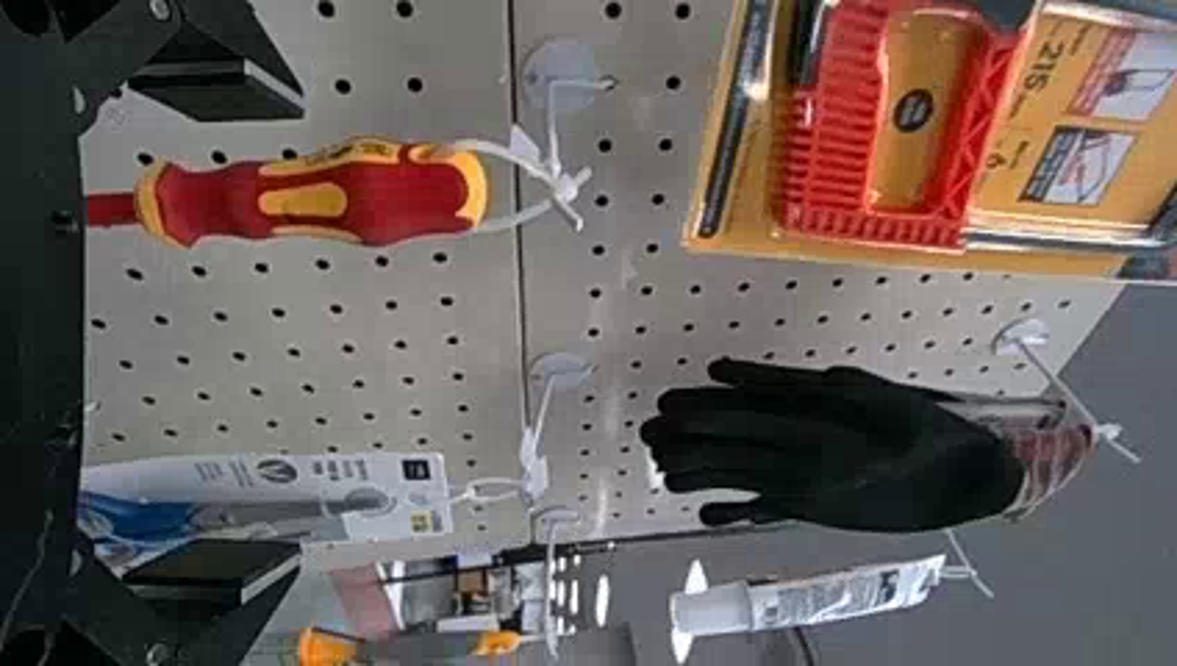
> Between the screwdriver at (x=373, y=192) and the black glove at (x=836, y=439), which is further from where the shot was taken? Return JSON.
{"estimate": "black glove"}
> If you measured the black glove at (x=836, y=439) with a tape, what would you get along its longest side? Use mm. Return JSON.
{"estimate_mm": 190}
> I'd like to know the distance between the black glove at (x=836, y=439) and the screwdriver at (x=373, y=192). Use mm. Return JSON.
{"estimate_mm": 250}
